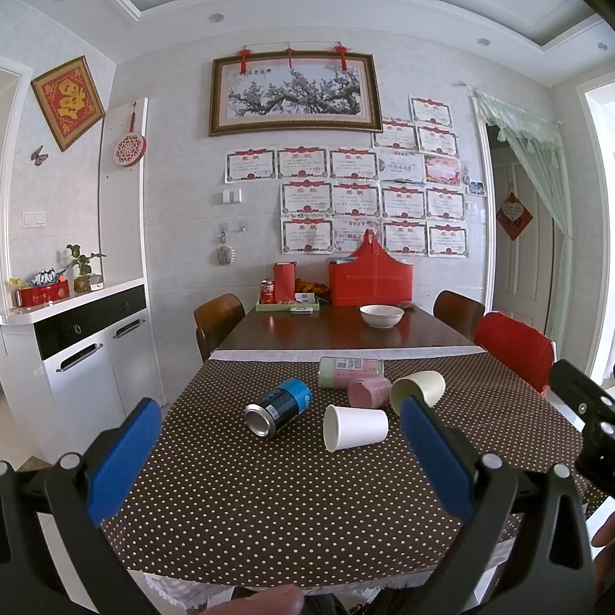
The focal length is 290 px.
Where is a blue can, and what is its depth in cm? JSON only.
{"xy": [267, 417], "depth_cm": 42.9}
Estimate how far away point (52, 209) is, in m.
1.118
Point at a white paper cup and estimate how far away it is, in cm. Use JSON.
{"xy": [348, 428], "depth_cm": 38.6}
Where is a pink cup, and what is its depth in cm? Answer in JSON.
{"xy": [364, 391], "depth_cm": 49.6}
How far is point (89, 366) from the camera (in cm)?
109.8
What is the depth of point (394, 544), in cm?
23.1
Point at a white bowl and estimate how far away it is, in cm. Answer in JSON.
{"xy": [380, 317], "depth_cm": 98.8}
